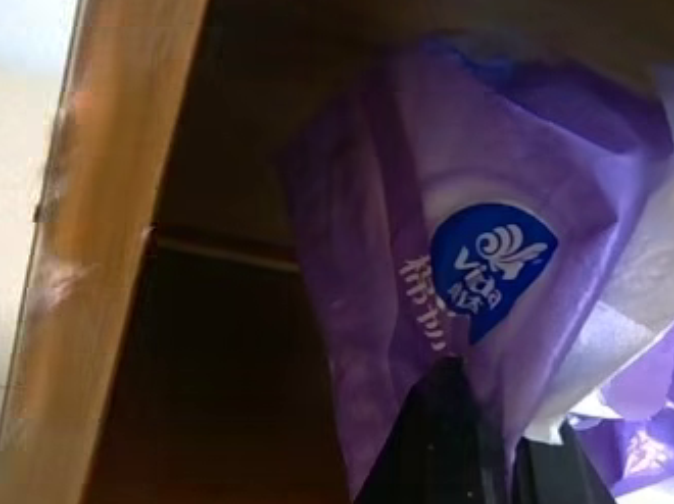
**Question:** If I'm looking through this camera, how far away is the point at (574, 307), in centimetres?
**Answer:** 7.9cm.

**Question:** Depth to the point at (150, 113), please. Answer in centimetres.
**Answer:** 10.2cm.

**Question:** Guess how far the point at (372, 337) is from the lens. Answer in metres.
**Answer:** 0.120m.

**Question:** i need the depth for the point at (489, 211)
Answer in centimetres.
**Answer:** 10.1cm.

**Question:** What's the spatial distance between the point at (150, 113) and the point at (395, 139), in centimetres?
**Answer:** 3.9cm.

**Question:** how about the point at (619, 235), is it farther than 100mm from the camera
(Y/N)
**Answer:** N.

